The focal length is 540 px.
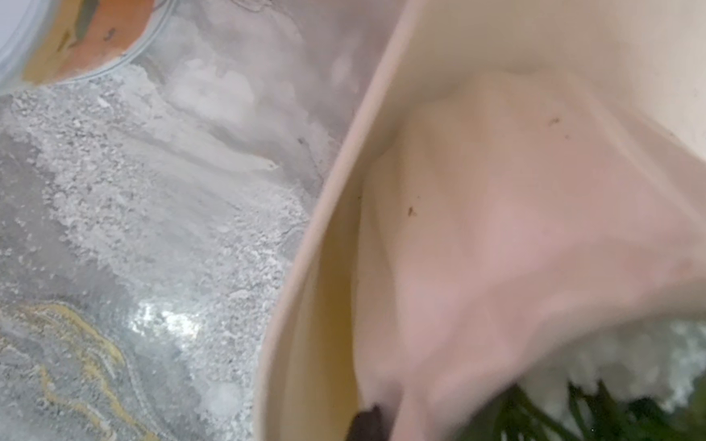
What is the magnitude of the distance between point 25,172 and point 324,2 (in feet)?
0.318

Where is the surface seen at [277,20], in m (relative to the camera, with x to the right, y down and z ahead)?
(-0.021, -0.052, 0.147)

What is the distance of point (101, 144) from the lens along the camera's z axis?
6.33 inches

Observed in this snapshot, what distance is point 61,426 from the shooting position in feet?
0.633

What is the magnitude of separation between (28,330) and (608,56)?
189mm

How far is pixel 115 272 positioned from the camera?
6.86 inches

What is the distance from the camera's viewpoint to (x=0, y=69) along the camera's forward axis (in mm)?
95

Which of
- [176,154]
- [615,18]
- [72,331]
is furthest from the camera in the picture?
[72,331]

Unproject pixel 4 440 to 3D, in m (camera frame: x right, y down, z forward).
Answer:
(-0.108, 0.062, 0.195)

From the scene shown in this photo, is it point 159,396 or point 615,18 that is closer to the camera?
point 615,18

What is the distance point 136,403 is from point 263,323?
0.156 ft

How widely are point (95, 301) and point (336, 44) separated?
0.338ft

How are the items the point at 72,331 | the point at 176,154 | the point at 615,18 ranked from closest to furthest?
the point at 615,18
the point at 176,154
the point at 72,331

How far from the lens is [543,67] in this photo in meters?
0.146

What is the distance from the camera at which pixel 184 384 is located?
0.187 meters

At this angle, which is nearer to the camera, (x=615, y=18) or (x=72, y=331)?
(x=615, y=18)

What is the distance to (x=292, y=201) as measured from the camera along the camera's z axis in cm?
16.5

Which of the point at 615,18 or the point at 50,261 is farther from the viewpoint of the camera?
the point at 50,261

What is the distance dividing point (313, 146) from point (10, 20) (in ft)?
0.269

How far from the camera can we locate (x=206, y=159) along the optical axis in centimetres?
16.1

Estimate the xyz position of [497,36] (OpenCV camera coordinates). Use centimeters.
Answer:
(4.1, -4.8, 14.4)

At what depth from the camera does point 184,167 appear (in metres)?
0.162

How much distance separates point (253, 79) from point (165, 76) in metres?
0.024
